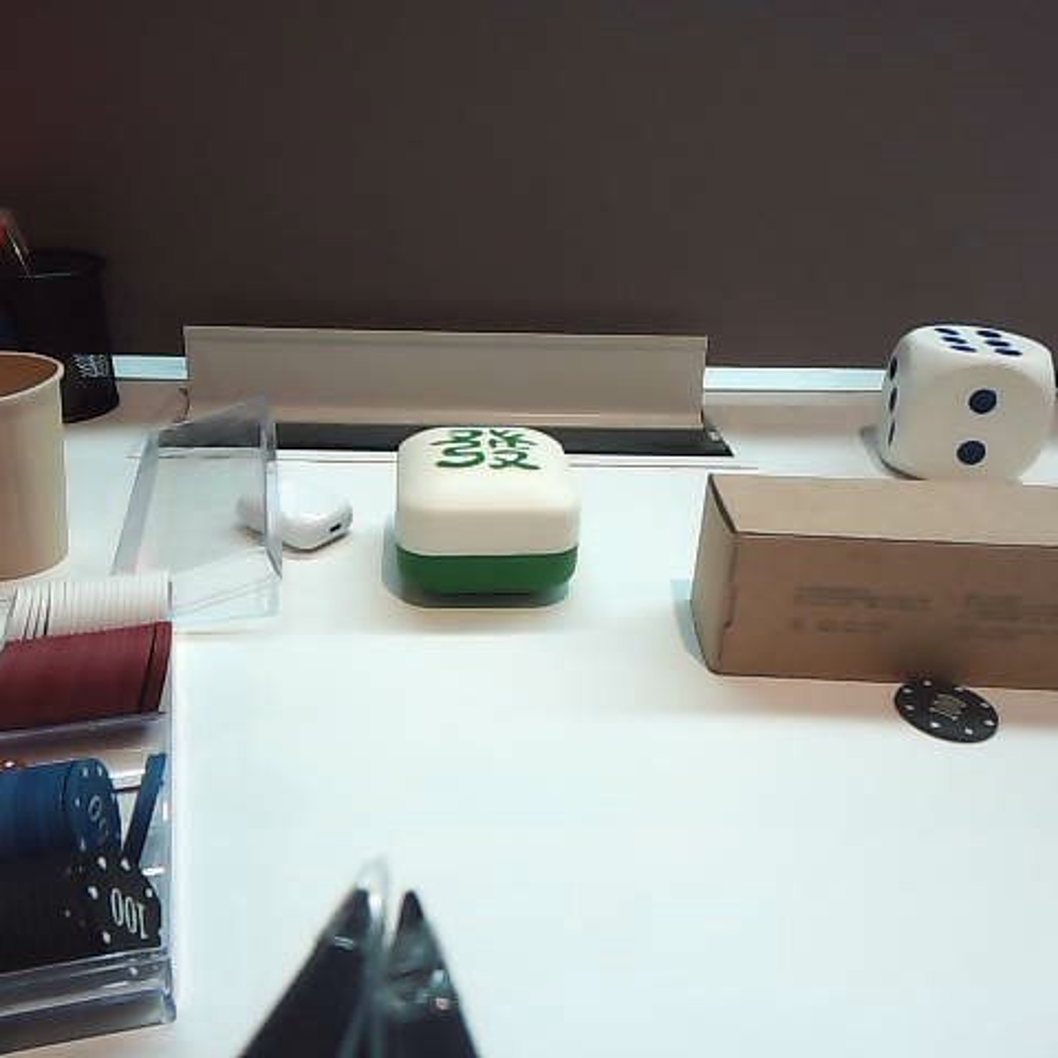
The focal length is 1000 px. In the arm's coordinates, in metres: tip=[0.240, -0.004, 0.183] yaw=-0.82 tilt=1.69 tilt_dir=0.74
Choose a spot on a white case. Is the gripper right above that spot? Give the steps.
White case: at (316, 521)
Spot straight below the gripper: below the picture
Error right in the picture ≈ -0.076 m
Error up in the picture ≈ 0.404 m
Picture right, in the arm's axes = (cos(yaw), sin(yaw)) = (cos(-0.82), sin(-0.82)) = (0.682, -0.731)
Picture up, in the arm's axes = (-sin(yaw), cos(yaw)) = (0.731, 0.682)
Move = error right × picture right + error up × picture up = -0.076 × (0.682, -0.731) + 0.404 × (0.731, 0.682) = (0.243, 0.331) m
Goal = tip + move = (0.240, -0.004) + (0.243, 0.331) = (0.483, 0.327) m
Length of the move = √(0.243² + 0.331²) = 0.411 m
Lined up (within 0.02 m)? 0.411 ≥ 0.02, so no
